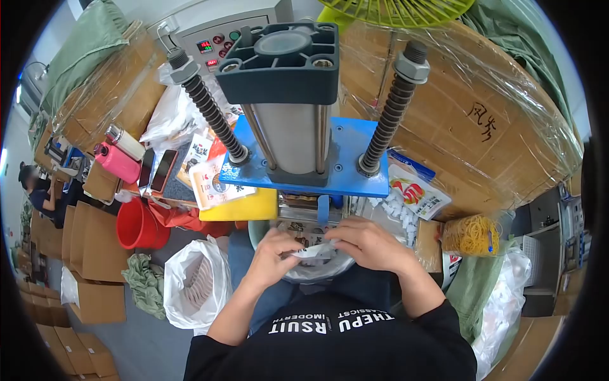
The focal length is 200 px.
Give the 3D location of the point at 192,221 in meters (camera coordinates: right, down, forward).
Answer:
(-0.468, 0.150, 0.749)

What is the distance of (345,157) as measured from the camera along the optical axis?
10.07 inches

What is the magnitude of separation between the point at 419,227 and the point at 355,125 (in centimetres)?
29.9

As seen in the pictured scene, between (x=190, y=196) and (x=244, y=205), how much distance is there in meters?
0.200

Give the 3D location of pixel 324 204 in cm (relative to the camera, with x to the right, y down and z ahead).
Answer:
(5.1, 3.7, 41.0)

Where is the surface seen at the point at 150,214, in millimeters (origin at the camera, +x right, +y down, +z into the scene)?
(-953, 174, 972)

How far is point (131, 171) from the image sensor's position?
0.548 metres

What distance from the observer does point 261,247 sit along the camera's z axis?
1.021ft

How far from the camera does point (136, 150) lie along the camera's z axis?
550 millimetres

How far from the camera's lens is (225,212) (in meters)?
0.458

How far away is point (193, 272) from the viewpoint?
0.947 metres

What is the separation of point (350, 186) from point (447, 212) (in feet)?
0.957

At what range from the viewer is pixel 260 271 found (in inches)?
11.74

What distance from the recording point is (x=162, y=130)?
553 millimetres

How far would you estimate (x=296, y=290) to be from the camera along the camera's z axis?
0.530 m

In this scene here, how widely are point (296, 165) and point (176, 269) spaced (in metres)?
0.808

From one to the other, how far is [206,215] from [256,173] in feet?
0.961
